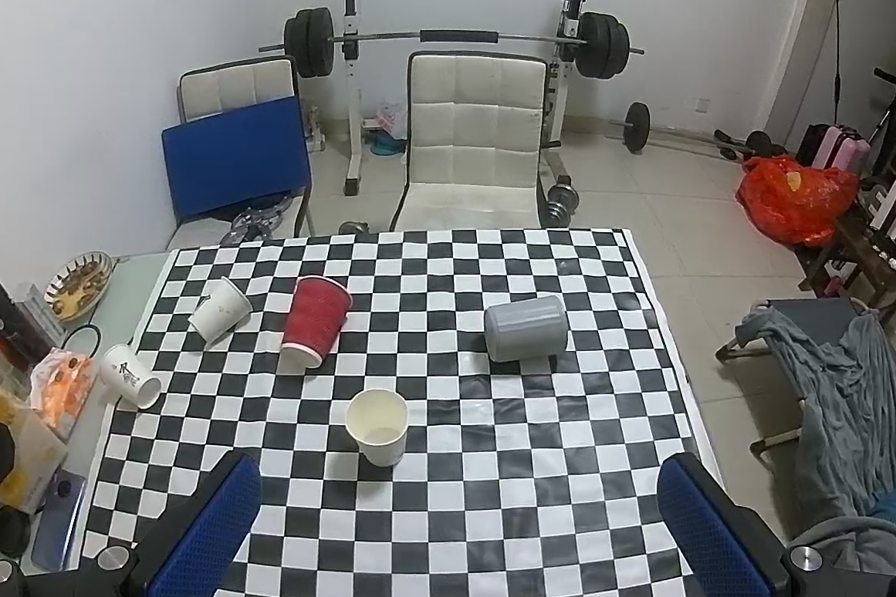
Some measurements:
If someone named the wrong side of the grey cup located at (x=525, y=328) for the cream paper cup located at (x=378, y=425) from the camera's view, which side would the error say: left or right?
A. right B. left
A. right

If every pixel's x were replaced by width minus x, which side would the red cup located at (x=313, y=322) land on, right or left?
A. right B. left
A. right

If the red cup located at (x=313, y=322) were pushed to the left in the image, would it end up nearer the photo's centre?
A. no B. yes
A. no

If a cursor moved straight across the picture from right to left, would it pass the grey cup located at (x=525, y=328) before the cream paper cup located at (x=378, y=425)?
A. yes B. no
A. yes

